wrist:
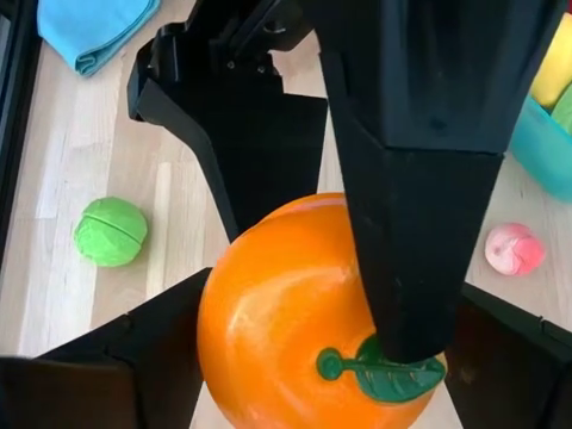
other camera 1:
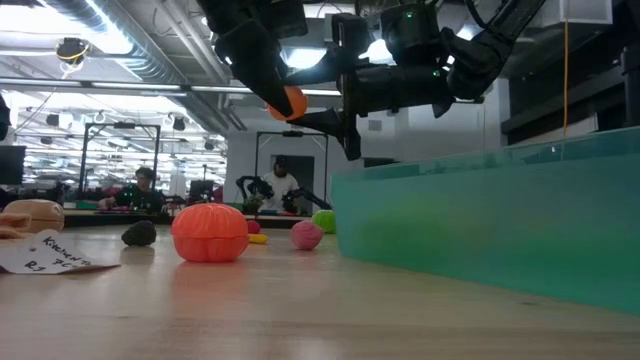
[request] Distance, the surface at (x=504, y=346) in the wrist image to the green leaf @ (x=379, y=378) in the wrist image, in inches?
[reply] 1.0
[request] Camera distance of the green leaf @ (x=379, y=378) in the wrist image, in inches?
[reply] 3.0
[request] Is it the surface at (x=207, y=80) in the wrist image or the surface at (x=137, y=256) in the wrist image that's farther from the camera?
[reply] surface at (x=137, y=256) in the wrist image
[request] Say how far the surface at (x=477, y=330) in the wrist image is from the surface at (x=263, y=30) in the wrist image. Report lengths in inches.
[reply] 3.9
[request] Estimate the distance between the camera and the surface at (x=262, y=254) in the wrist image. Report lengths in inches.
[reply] 3.1
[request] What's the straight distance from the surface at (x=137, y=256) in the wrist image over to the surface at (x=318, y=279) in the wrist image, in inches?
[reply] 10.2
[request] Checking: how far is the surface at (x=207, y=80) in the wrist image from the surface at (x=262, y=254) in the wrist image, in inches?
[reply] 2.6
